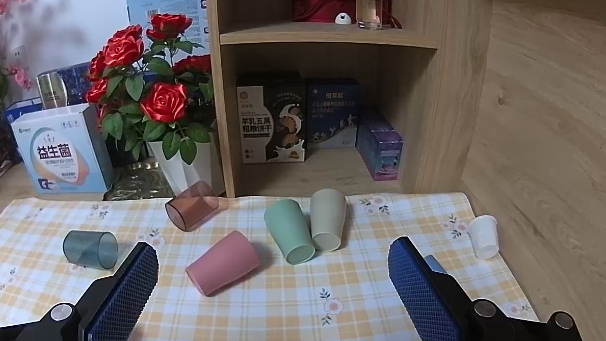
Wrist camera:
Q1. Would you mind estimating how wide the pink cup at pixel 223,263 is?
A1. 6.9 cm.

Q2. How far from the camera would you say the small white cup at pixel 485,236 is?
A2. 47.9 cm.

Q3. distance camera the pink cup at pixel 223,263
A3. 46.5 cm.

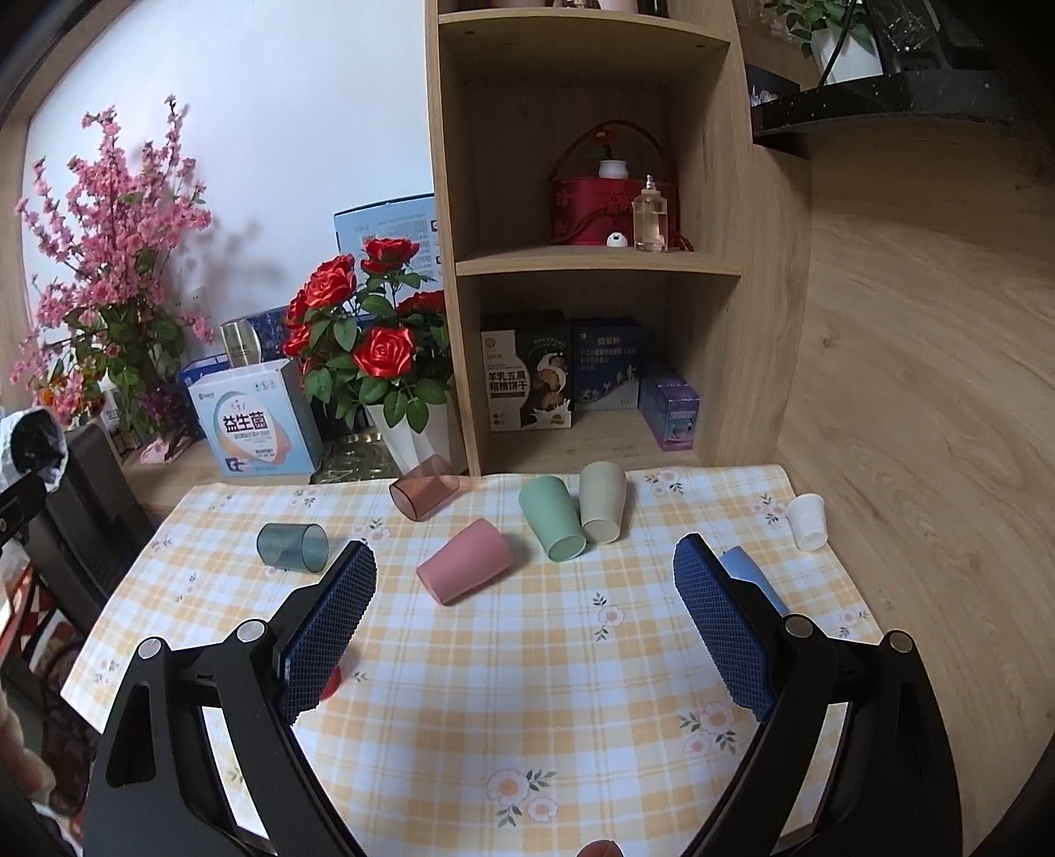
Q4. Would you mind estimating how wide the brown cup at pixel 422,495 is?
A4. 7.5 cm.

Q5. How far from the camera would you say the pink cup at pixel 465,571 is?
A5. 45.7 cm.

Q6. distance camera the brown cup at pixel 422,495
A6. 59.7 cm.

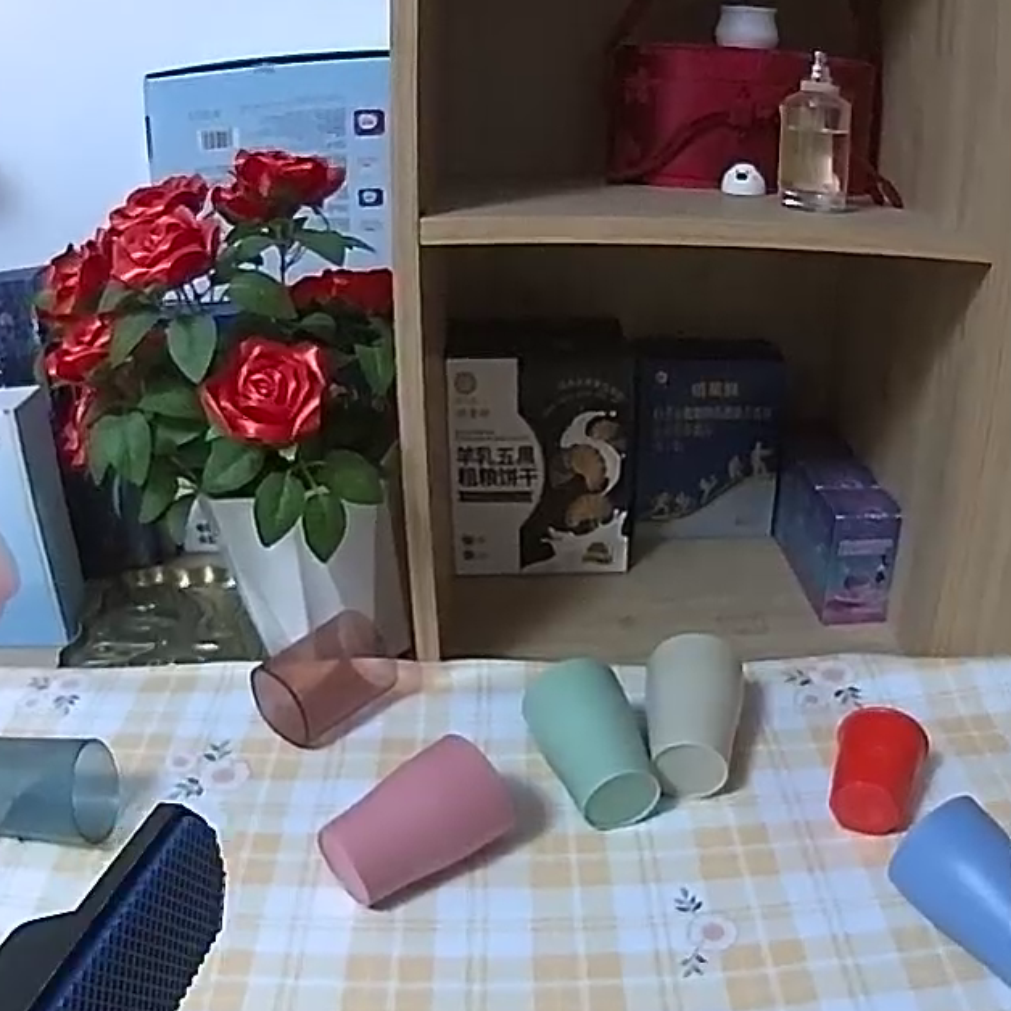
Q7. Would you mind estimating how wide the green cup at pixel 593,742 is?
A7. 6.8 cm.

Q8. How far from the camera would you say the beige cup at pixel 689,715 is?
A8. 65.4 cm.

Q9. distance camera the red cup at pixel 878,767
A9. 61.8 cm.

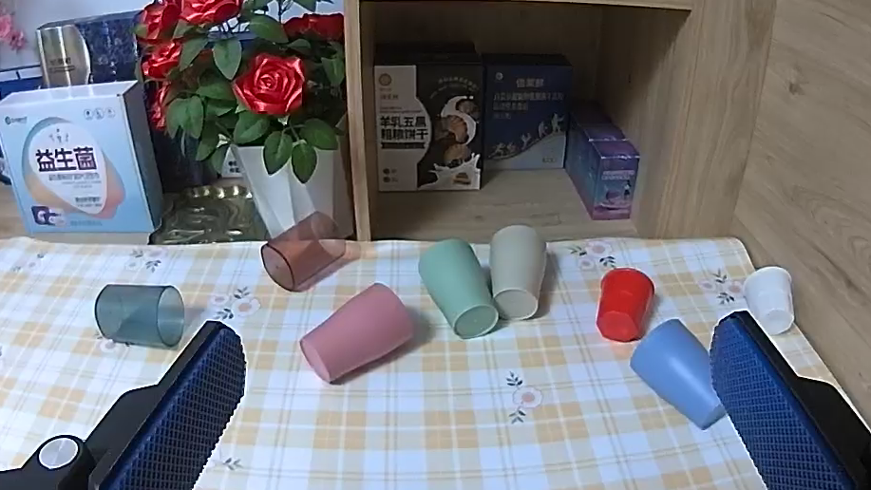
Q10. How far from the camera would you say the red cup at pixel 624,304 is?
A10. 62.9 cm.

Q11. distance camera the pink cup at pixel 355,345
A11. 56.2 cm.

